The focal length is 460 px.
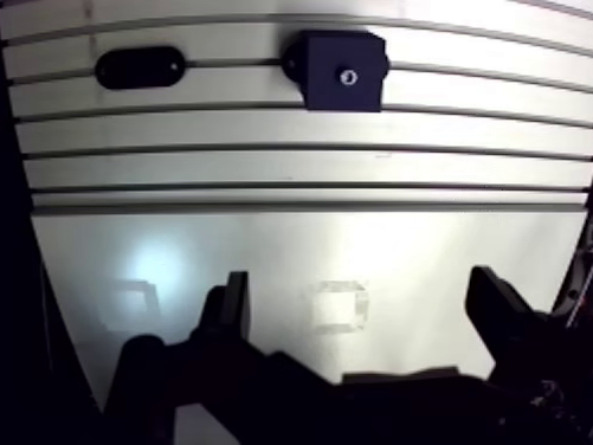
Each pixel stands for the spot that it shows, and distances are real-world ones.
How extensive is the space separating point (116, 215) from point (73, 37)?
0.229m

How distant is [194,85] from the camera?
1.589 ft

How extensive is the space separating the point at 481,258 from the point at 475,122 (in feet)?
0.663

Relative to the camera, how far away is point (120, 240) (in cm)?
56.2

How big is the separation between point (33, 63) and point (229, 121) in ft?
0.823

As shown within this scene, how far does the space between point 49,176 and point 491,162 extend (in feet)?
1.886

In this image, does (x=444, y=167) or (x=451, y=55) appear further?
(x=444, y=167)

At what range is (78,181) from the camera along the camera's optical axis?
0.530 meters

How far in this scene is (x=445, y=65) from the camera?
48.6cm

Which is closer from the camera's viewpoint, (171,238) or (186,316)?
(171,238)

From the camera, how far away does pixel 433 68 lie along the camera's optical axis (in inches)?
19.41

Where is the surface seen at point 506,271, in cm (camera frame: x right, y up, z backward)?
(31.5, -7.3, -62.8)

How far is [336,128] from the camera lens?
51.9 cm

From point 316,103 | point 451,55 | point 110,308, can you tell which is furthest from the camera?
point 110,308

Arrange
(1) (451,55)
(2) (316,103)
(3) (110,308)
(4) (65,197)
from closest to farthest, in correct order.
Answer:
(2) (316,103), (1) (451,55), (4) (65,197), (3) (110,308)

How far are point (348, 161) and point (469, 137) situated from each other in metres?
0.158

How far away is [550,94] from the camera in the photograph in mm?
505

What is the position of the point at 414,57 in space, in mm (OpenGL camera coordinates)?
(135, 187, -480)

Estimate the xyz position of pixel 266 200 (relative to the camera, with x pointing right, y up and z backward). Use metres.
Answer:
(-0.036, 0.027, -0.562)

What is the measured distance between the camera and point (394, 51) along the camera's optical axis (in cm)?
47.6

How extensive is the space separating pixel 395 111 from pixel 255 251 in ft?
0.816

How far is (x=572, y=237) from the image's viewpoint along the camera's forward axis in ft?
1.978
